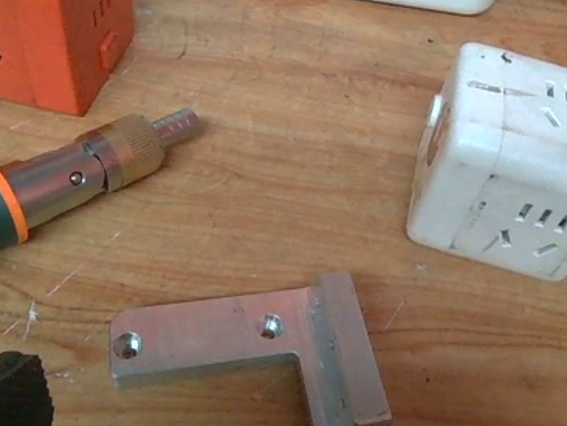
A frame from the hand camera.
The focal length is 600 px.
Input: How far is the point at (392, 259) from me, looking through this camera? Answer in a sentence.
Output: It's 21.1 centimetres away.
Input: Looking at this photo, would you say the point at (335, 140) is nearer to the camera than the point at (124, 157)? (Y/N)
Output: N
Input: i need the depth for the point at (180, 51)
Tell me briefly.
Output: Somewhere near 26.5 centimetres.
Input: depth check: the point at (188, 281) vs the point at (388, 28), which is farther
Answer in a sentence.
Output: The point at (388, 28) is more distant.
